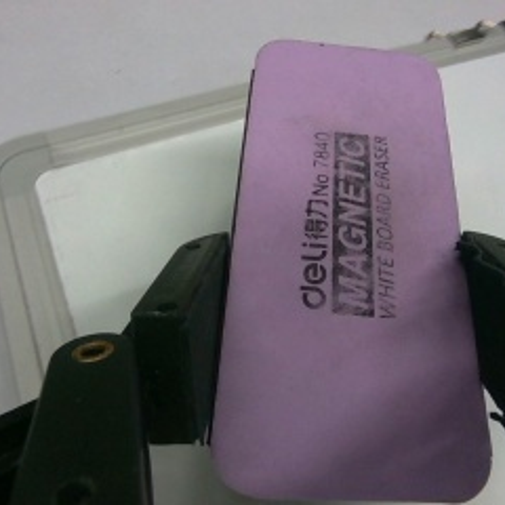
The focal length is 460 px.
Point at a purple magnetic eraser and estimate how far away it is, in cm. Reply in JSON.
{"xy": [352, 413], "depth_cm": 7.4}
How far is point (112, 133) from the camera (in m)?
0.169
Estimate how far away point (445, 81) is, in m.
0.205
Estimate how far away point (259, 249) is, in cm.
8.4
